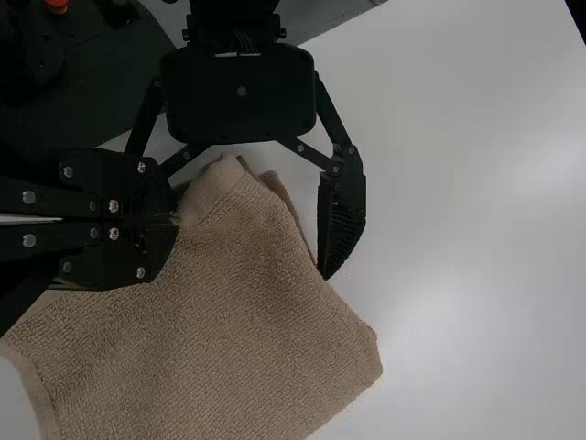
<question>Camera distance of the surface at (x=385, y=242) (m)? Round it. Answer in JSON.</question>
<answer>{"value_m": 0.34}</answer>
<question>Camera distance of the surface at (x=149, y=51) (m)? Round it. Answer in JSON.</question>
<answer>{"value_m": 0.73}</answer>
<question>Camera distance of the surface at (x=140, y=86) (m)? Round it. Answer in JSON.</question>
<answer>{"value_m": 0.71}</answer>
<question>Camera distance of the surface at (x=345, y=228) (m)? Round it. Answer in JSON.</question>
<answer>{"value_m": 0.25}</answer>
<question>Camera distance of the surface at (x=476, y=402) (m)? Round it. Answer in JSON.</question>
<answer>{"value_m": 0.37}</answer>
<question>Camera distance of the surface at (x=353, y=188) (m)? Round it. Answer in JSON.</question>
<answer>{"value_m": 0.24}</answer>
